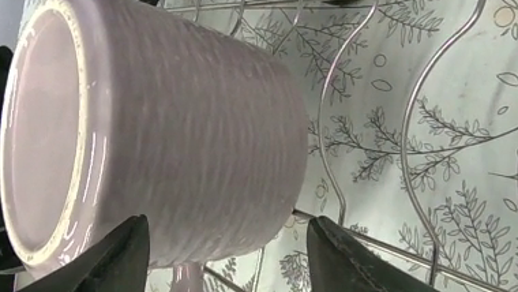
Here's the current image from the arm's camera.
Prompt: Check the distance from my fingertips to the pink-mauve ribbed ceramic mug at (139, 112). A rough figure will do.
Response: roughly 4cm

